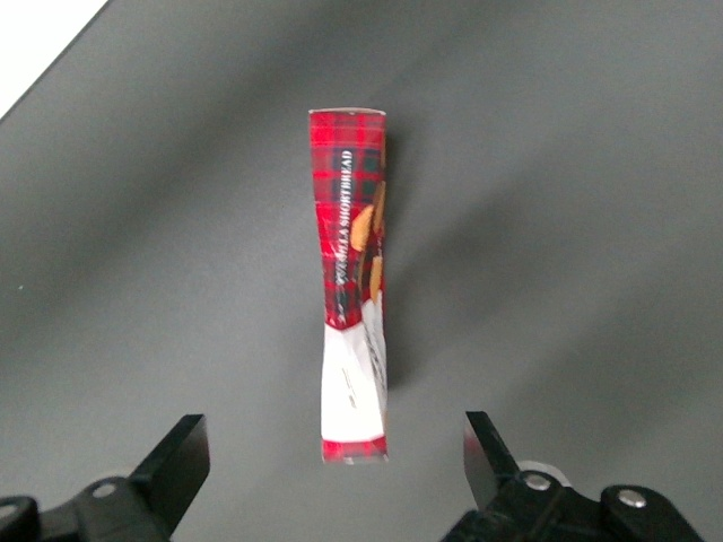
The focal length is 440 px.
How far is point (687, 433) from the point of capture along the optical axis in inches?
14.93

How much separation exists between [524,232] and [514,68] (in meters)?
0.12

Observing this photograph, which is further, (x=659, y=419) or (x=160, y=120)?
(x=659, y=419)

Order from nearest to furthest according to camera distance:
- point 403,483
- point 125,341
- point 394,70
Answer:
1. point 394,70
2. point 125,341
3. point 403,483

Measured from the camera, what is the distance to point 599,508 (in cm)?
10.0

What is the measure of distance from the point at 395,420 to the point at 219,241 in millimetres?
210

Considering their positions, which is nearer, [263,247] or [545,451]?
[263,247]

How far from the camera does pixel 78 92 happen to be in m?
0.32

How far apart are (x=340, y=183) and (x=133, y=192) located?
197 mm

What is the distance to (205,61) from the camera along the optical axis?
32.1cm

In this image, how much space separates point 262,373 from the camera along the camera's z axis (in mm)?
367

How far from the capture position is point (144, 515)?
8.8 cm

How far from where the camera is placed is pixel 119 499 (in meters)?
0.10

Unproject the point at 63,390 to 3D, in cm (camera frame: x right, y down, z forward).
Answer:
(-25.5, 9.6, 36.9)

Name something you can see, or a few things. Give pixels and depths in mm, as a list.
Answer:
- box (351,282): 246 mm

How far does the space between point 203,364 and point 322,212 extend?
7.85 inches

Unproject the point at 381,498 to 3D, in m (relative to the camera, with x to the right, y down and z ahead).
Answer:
(0.015, 0.198, 0.390)

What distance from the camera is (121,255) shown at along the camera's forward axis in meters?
0.35
